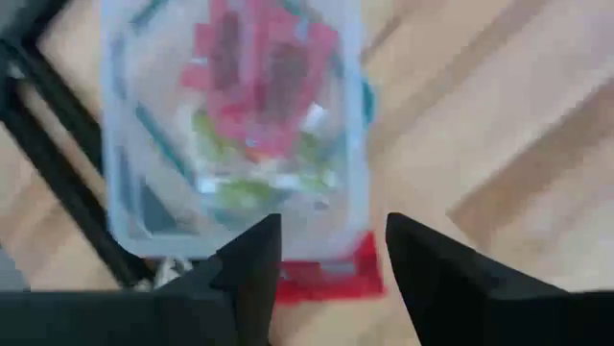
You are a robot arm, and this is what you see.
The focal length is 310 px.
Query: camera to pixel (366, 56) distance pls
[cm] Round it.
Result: That's 26 centimetres.
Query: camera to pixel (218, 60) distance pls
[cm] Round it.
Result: That's 26 centimetres.
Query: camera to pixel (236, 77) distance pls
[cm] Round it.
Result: That's 25 centimetres.
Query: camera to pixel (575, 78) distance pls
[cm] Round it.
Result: That's 24 centimetres.
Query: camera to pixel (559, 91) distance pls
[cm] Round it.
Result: That's 24 centimetres.
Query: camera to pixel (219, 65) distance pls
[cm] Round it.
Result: That's 26 centimetres.
